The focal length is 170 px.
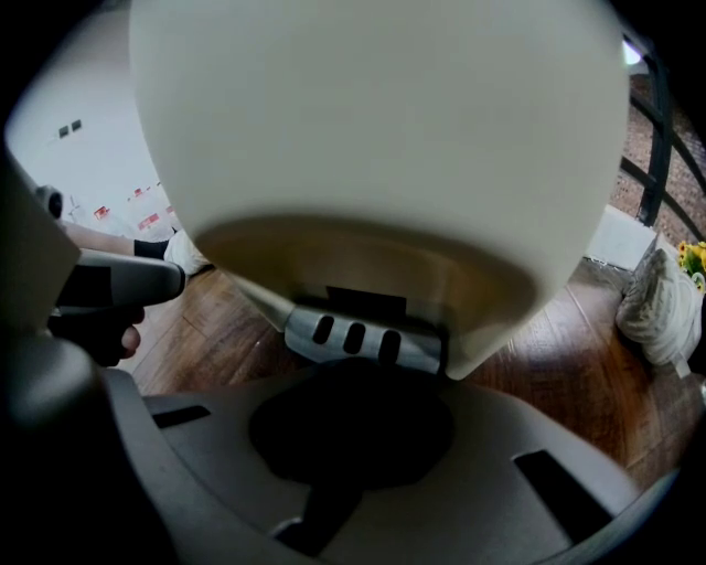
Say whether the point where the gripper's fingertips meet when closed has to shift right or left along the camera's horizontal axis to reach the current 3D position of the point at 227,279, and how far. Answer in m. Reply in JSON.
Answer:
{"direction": "left", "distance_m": 0.194}

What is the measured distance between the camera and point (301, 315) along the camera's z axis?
0.121 metres

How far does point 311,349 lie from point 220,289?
0.661 feet

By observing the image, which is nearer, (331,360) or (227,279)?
(331,360)

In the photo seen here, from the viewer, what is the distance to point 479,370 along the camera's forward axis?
9.4cm

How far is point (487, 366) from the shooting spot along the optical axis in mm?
95

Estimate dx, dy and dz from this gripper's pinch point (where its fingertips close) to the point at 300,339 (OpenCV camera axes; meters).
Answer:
(-0.032, -0.010, 0.010)

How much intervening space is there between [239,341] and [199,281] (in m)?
0.214

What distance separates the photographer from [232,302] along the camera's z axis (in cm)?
18.5

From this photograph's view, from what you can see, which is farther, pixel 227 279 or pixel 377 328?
pixel 227 279

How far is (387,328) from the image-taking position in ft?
0.382

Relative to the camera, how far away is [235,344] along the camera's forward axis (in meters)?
0.134

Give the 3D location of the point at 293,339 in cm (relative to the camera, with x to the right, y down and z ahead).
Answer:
(-4.5, 4.4, 11.7)

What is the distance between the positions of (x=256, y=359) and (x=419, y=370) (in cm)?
12.9

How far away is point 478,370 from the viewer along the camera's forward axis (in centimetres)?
9.5

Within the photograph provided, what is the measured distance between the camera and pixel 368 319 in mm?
120

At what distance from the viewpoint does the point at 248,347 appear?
5.19 inches

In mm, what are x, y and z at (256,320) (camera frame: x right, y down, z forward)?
(-101, 41, 156)

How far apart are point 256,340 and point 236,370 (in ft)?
0.105

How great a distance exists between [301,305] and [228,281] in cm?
18.5

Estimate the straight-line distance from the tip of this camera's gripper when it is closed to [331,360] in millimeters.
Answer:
8

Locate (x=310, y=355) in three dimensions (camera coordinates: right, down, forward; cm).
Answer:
(-3.1, 5.4, 11.2)

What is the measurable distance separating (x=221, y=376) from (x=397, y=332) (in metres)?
0.153
